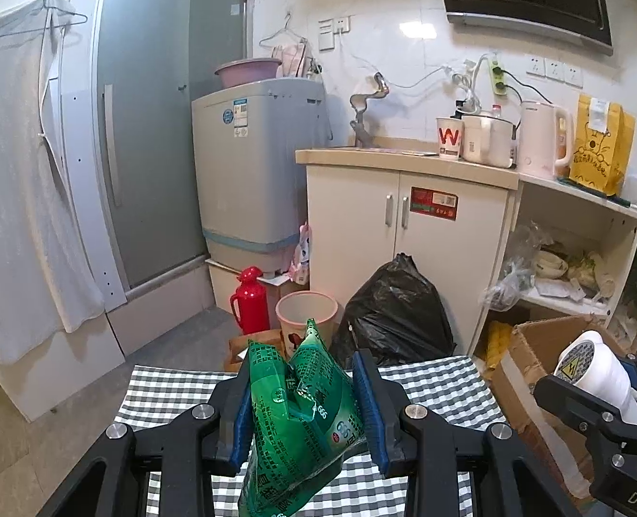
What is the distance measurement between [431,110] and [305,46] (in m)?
0.717

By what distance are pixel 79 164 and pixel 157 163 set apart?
0.364 m

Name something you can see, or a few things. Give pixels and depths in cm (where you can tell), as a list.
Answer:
- cream cabinet (415, 221): 87.9 cm
- crumpled green snack bag (299, 427): 7.4 cm
- pink bin (304, 313)
- open cardboard box (530, 384): 27.7 cm
- black rubbish bag (395, 313): 86.6 cm
- red flask (250, 300): 108.7 cm

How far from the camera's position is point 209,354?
118.3 centimetres

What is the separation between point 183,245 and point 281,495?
1.404 m

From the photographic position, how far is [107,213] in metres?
0.957

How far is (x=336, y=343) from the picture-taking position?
3.151 ft

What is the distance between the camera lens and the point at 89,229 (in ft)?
2.921

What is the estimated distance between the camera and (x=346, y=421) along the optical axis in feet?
0.281

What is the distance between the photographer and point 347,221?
1016 mm

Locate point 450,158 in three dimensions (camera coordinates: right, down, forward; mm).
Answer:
(393, -305, 783)

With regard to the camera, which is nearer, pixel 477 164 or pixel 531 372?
pixel 531 372

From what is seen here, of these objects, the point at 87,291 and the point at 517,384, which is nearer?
the point at 517,384

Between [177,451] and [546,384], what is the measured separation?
16.0 centimetres

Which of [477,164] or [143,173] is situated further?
[143,173]

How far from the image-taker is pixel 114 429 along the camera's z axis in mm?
58

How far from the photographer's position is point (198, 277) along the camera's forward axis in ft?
4.635

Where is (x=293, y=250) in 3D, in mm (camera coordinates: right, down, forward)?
(-104, -34, 1218)
